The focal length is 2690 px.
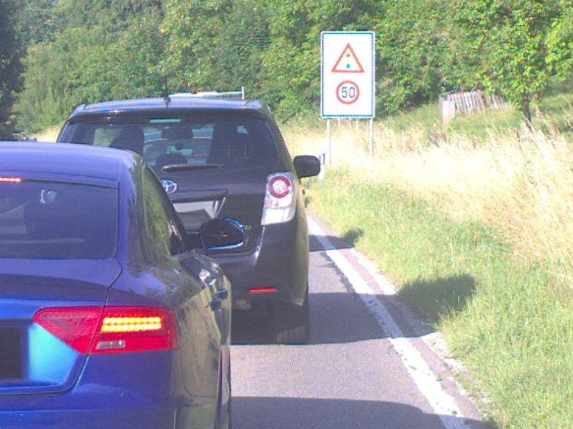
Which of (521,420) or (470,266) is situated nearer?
(521,420)

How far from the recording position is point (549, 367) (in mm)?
14187

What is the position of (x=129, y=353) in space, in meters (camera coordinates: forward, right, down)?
(8.19, -0.48, 0.42)

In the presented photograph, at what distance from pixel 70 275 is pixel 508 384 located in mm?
6832

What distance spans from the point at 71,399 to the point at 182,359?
0.38 m

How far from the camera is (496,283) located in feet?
66.7

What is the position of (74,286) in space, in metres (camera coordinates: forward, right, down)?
(8.15, -0.64, 0.22)

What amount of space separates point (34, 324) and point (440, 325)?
37.7 ft

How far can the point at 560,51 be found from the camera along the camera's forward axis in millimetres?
40430

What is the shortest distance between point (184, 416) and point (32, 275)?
2.07 feet

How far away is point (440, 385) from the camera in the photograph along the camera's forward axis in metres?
15.1

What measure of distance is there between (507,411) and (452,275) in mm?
9440

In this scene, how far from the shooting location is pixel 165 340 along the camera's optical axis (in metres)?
8.23

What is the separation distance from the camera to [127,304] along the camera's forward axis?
8.23 metres

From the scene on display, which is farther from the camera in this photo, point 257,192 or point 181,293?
point 257,192

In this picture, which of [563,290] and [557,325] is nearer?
[557,325]

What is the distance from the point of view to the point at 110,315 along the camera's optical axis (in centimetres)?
819

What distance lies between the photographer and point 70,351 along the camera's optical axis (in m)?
8.10

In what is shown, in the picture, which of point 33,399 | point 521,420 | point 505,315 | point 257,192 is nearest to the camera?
point 33,399

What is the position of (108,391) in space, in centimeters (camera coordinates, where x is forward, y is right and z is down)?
(811, -54, 53)

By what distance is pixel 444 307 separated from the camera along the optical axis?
2004 centimetres

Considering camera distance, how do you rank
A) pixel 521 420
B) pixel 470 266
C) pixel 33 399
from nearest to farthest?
pixel 33 399, pixel 521 420, pixel 470 266

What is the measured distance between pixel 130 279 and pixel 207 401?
0.44 meters
